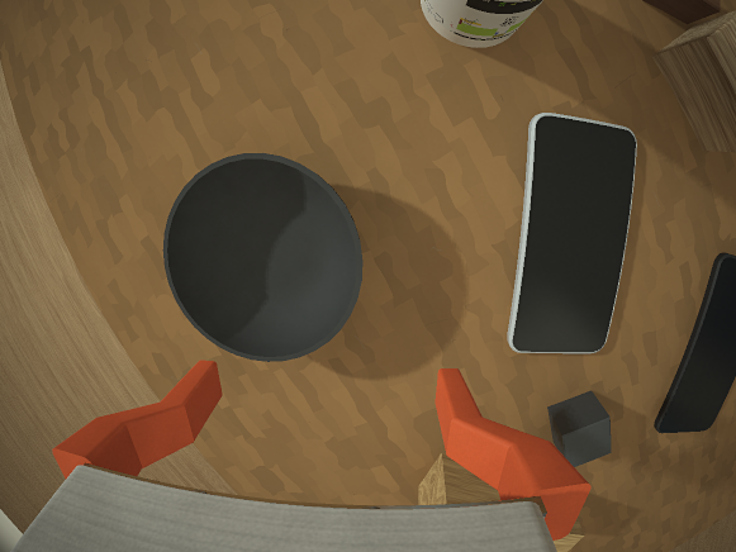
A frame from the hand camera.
Measured in 3D, the distance from the phone seen at 571,233 to the block seen at 580,428 is 0.123 m.
In camera coordinates, the block seen at 580,428 has a depth of 0.212 m.
The bowl seen at 262,257 sits 0.230 m from the camera.
